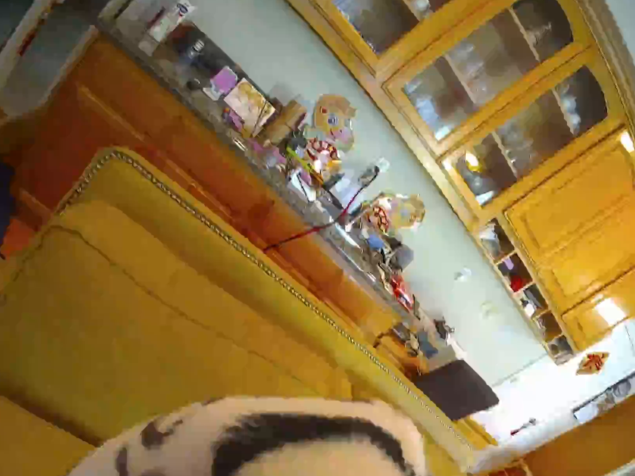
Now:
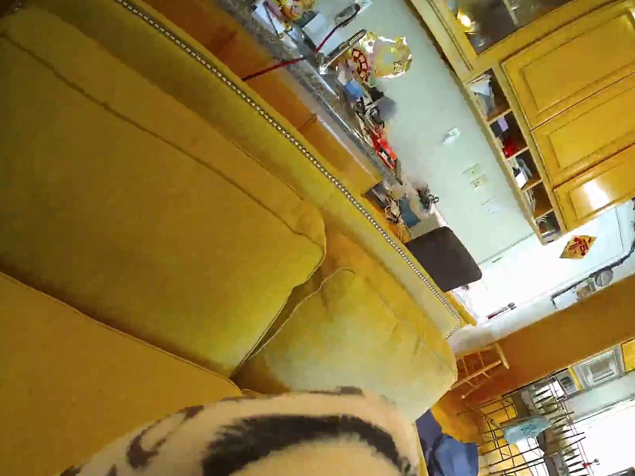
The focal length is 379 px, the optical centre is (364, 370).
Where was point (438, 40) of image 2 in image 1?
[447, 197]
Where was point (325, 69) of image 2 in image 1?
[350, 227]
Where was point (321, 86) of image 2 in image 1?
[347, 243]
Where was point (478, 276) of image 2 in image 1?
[495, 401]
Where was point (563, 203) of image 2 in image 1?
[572, 327]
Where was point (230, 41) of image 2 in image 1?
[269, 209]
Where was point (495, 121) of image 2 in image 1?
[502, 262]
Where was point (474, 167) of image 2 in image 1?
[485, 300]
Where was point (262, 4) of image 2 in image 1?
[296, 175]
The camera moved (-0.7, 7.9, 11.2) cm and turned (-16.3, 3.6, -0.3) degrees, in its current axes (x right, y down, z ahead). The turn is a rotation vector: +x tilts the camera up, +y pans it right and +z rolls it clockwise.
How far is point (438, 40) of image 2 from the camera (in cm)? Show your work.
Match in image 1: (447, 197)
Lens distortion: too large to triangulate
Depth ≈ 145.0 cm
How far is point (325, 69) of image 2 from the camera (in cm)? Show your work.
Match in image 1: (350, 227)
Lens distortion: too large to triangulate
Depth ≈ 151.8 cm
